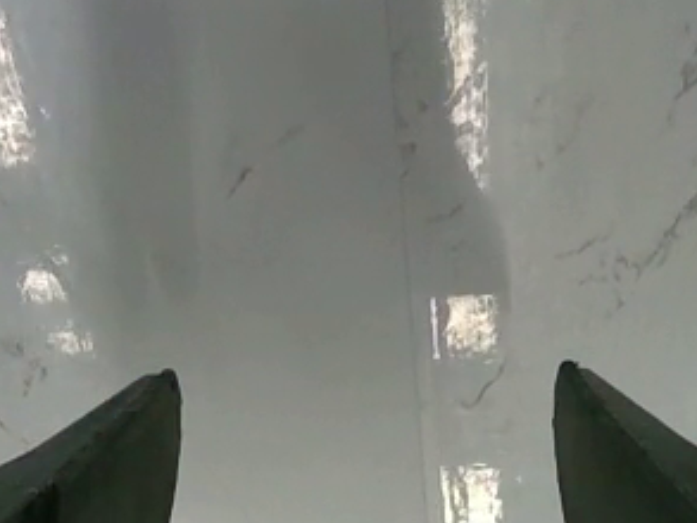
* **range to point 89,34:** 14.2 cm
* **point 553,267 depth value:** 16.7 cm
* **Euclidean point 179,10–point 63,210:** 3.8 cm
* **camera-nearest of point 122,86 and point 457,481:** point 122,86
* **point 63,210 depth estimate:** 15.2 cm
* **point 179,10 observed depth:** 14.2 cm
